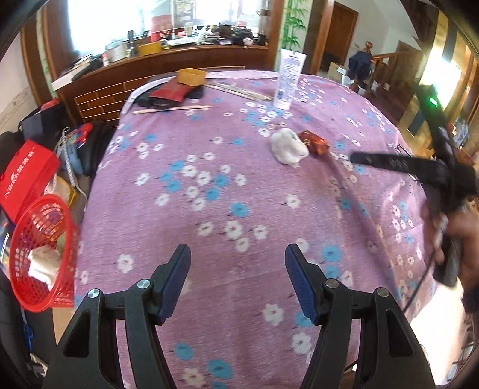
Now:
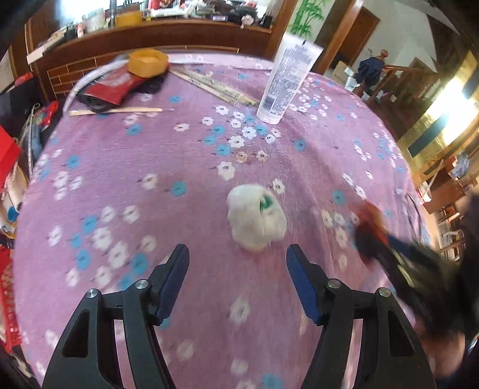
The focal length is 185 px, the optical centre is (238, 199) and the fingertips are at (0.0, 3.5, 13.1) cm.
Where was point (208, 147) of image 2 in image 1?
[249, 123]
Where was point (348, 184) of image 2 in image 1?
[346, 139]
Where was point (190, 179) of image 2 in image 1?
[244, 137]
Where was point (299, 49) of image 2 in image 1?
[292, 57]
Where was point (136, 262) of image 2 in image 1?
[218, 179]
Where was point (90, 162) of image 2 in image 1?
[166, 135]
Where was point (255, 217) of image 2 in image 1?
[290, 142]
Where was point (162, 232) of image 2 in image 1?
[233, 163]
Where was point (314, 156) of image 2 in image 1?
[317, 124]
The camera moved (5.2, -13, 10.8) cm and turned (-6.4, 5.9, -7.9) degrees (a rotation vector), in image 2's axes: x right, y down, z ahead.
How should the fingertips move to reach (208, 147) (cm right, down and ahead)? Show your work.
Same point in image 1: (249, 123)
Lens distortion: too large to triangulate
Depth: about 24.2 cm
Right of the camera: about -4.1 cm
Down from the camera: about -7.0 cm
From the fingertips = (right, down, depth) - fingertips = (-4.1, -7.0, 24.2) - (0.0, 3.5, 13.1) = (-4.1, -10.5, 11.1) cm
Would closing now pinch that exact spot? no
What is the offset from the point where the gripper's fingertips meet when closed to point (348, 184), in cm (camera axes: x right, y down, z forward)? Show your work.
Same point in image 1: (346, 139)
Lens distortion: too large to triangulate
Depth: about 28.0 cm
Right of the camera: about 19.1 cm
Down from the camera: about -2.6 cm
From the fingertips = (right, down, depth) - fingertips = (19.1, -2.6, 28.0) - (0.0, 3.5, 13.1) = (19.1, -6.1, 14.9) cm
Would closing now pinch that exact spot? no
